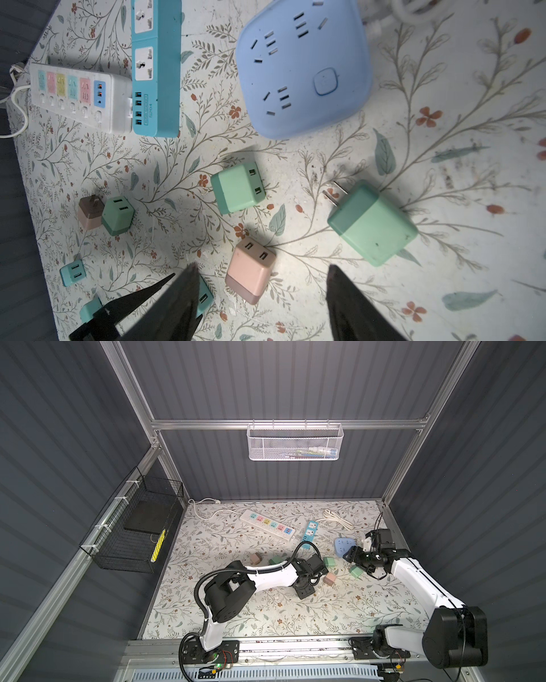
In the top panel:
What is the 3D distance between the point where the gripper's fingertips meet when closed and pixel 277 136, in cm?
9.8

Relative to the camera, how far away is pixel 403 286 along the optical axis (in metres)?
0.15

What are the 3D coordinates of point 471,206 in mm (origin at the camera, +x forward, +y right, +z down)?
(129, 141, 26)

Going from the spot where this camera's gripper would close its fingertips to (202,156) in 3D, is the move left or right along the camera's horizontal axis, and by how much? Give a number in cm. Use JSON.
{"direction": "left", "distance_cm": 7.3}

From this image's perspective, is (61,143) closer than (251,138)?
No

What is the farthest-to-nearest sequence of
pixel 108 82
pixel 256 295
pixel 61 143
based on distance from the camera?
pixel 61 143, pixel 108 82, pixel 256 295

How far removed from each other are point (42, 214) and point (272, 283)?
689 millimetres

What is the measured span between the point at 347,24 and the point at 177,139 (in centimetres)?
21.8

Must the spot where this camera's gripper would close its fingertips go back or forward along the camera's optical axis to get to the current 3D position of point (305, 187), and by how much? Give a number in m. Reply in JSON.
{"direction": "forward", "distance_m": 0.087}

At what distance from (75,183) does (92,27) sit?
28.9cm

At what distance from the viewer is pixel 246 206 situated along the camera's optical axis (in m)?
0.18

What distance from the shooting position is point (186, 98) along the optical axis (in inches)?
9.42

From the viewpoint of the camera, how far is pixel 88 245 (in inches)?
16.09

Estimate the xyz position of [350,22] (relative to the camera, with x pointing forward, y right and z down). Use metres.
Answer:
(0.126, 0.058, -0.089)

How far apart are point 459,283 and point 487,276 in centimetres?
1.6

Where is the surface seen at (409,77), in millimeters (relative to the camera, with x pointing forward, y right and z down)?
(138, 106, -60)

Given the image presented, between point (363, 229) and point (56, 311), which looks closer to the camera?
point (363, 229)

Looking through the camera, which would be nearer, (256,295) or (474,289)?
(474,289)

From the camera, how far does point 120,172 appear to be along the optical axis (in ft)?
1.06

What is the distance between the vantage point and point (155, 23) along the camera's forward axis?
0.689ft

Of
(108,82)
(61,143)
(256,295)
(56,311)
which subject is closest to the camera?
(256,295)

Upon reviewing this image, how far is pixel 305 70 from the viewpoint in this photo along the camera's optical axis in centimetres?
14.2

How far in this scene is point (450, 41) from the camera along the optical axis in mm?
127

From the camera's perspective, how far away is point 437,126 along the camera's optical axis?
13.4 cm

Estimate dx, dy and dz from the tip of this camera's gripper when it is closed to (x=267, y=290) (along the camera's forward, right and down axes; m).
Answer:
(0.118, 0.006, 0.079)

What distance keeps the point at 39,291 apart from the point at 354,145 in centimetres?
91.0

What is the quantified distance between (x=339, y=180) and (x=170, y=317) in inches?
5.77
